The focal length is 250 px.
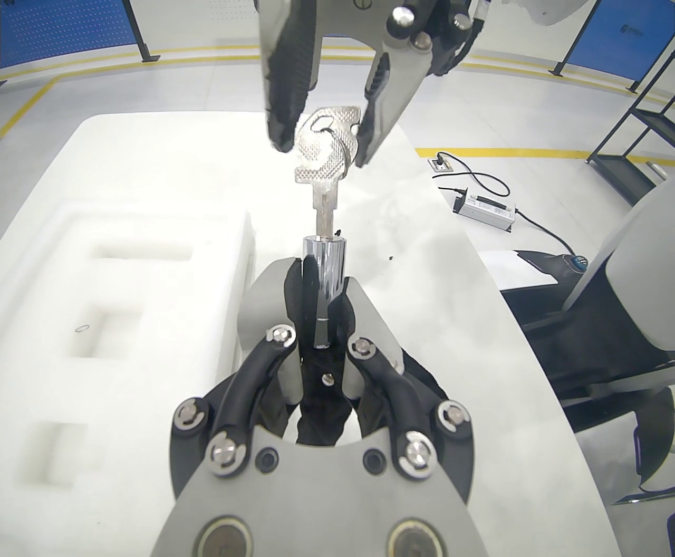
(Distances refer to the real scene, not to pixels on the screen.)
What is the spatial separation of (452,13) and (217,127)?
0.446 meters

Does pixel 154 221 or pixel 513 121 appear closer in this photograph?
pixel 154 221

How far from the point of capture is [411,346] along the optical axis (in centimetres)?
25.2

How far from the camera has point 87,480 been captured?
0.141 meters

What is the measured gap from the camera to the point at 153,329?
0.200 metres

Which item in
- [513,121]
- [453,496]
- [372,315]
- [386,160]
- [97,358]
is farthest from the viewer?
[513,121]

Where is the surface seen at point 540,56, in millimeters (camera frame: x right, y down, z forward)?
(2524, -2641, 2605)

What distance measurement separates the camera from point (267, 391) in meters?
0.078

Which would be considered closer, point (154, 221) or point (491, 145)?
point (154, 221)

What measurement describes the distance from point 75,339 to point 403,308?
30.2 cm

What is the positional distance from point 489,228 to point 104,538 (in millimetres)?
1537

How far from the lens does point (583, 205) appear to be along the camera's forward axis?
1.406m

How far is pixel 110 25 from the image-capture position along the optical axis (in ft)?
6.212

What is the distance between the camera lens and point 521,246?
1.196 meters

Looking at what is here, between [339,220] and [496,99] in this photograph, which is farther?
[496,99]

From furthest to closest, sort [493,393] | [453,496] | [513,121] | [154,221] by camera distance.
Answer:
[513,121] > [154,221] > [493,393] > [453,496]

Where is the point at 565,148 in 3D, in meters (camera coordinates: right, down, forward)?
(1.814, -1.012, 1.748)

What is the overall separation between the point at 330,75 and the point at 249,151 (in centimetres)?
235.2

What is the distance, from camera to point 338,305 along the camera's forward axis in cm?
10.9

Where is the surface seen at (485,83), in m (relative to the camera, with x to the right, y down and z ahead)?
(1.561, -1.916, 2.270)

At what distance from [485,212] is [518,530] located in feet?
4.413

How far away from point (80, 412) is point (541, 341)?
2.667 ft

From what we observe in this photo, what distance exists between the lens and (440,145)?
1.639 meters
